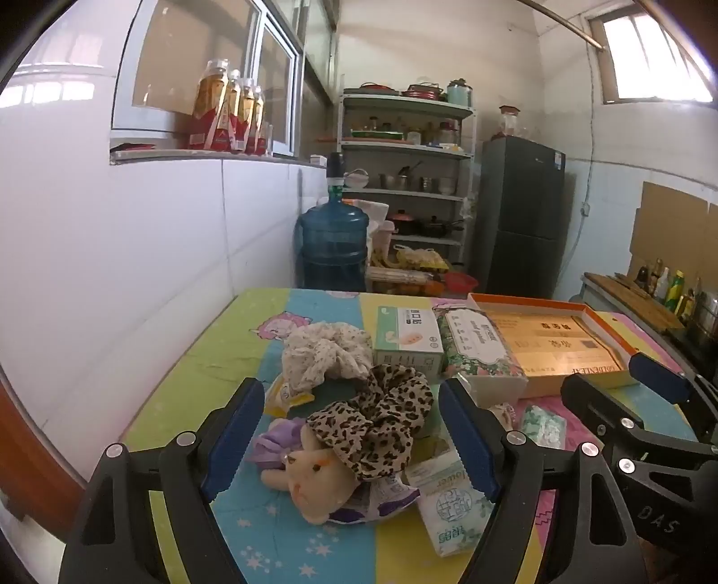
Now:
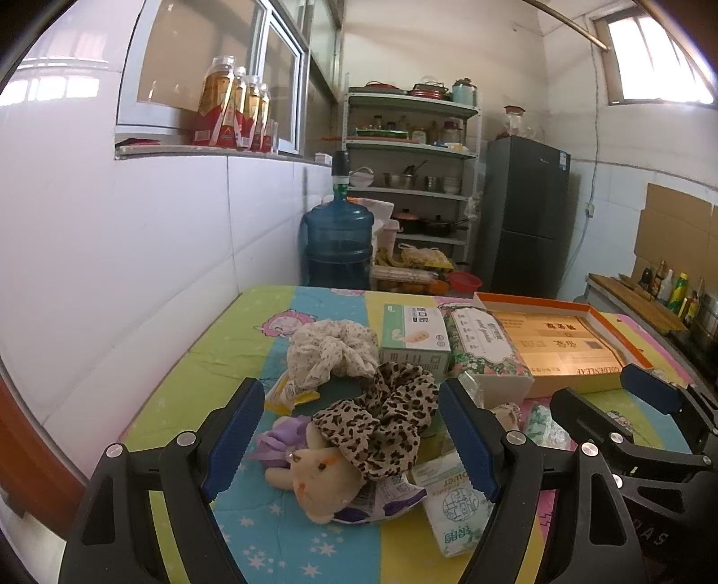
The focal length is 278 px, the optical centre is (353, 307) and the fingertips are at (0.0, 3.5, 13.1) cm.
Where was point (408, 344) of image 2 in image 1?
[401, 346]
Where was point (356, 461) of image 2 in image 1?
[349, 462]
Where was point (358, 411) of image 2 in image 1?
[352, 412]
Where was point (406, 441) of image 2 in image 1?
[399, 442]
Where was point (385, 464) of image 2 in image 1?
[378, 465]
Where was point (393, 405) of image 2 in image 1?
[386, 406]
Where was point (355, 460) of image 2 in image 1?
[349, 461]
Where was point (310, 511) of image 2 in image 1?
[305, 511]
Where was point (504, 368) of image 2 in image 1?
[497, 369]
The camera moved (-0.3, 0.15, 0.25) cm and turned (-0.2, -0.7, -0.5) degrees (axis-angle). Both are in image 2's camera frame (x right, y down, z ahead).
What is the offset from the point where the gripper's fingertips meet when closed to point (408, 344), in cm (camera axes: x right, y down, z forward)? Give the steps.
In image 1: (401, 346)
Lens distortion: small
With the camera's turn undone = (401, 346) rotated by (0.2, 0.7, 0.5) degrees = (404, 346)
Disparity in x = 404 - 408 = -4 px, too small to triangulate
Depth by eye ≈ 25.3 cm
Right of the camera = (x - centre x) · depth / focal length = (408 - 353) · 25.3 / 278 = 5.0 cm
Down from the camera = (y - centre y) · depth / focal length = (344 - 307) · 25.3 / 278 = 3.4 cm
Offset = (right, down, depth) - fingertips = (5.0, 3.4, 25.3) - (0.0, 3.5, 13.1) = (5.0, -0.1, 12.2) cm
Would closing now pinch that exact spot? no
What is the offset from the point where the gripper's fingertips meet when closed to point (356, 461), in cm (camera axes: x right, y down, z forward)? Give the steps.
In image 1: (349, 462)
Lens distortion: too large to triangulate
Depth by eye ≈ 15.2 cm
Right of the camera ≈ 0.1 cm
Down from the camera ≈ 9.5 cm
Offset = (right, down, depth) - fingertips = (0.1, 9.5, 15.2) - (0.0, 3.5, 13.1) = (0.1, 6.0, 2.1) cm
Would closing now pinch that exact spot? no
